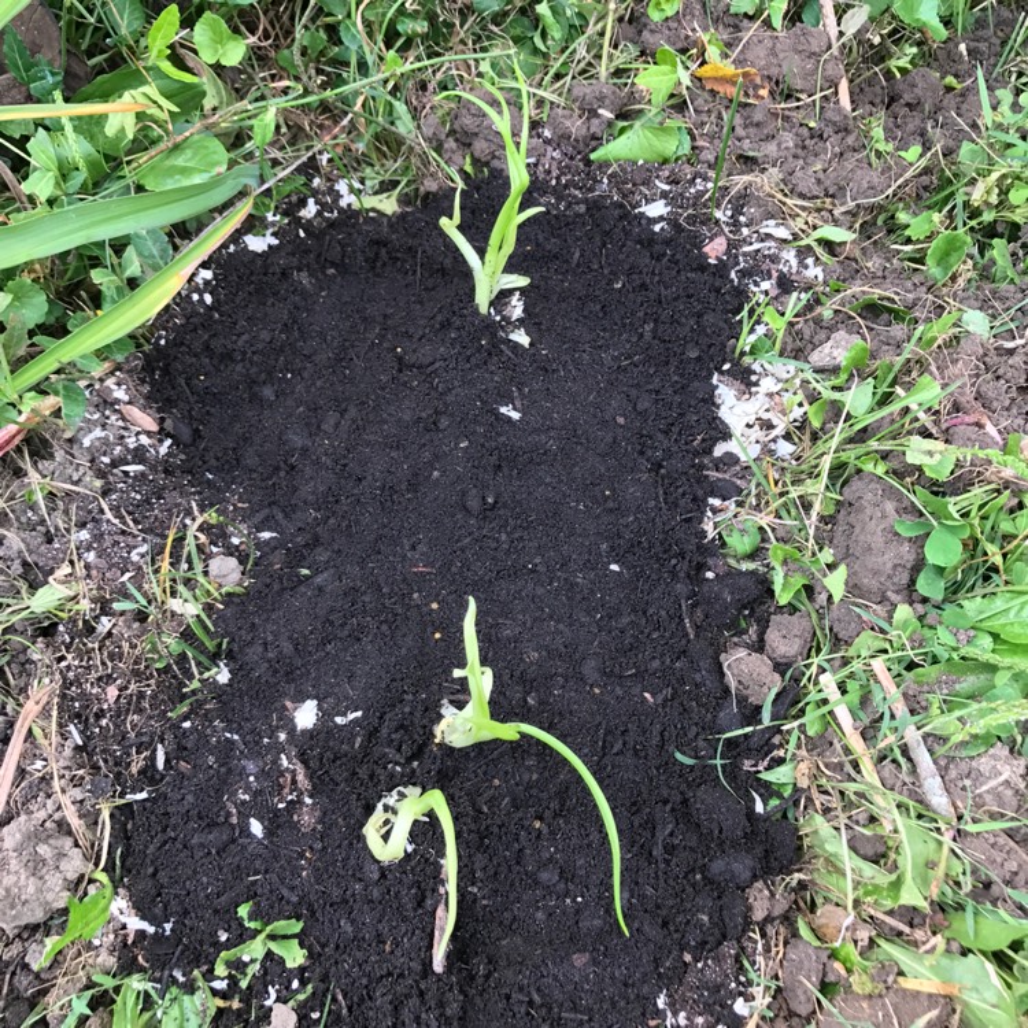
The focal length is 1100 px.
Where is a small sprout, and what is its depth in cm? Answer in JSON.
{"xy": [488, 731], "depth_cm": 44.9}
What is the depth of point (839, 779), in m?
0.506
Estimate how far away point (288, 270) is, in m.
0.587
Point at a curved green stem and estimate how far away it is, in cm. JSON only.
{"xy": [595, 798], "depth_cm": 45.3}
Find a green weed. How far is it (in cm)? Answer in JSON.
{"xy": [261, 947], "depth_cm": 47.1}
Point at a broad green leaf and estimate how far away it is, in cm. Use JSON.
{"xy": [129, 307], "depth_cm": 52.5}
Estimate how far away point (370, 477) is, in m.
0.542
